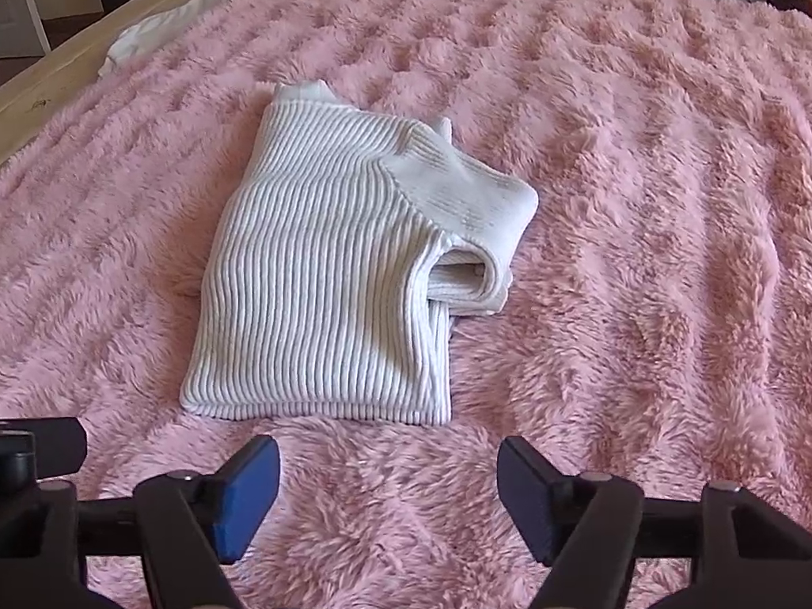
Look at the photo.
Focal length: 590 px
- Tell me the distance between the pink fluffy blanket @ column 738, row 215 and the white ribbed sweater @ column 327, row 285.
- 33.0 cm
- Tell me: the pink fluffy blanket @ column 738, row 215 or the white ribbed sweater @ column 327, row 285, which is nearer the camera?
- The white ribbed sweater
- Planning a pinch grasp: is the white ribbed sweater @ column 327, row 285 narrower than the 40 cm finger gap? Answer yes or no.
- Yes
